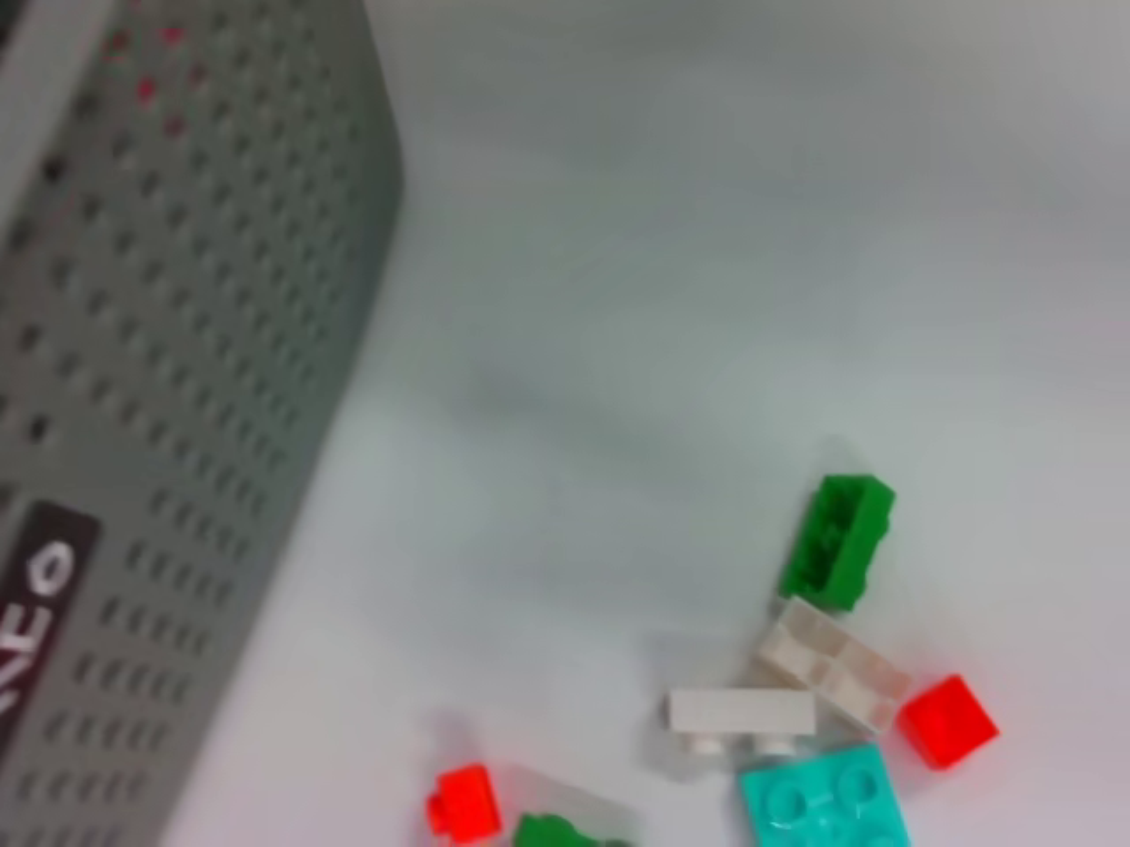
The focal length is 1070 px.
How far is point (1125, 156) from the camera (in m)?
0.28
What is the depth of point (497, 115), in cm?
30.0
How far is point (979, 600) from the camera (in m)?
0.25
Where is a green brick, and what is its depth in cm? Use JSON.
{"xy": [839, 542], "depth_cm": 25.0}
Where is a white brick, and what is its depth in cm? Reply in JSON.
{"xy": [742, 712], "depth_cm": 23.9}
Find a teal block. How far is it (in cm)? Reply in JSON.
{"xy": [828, 803], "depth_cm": 23.4}
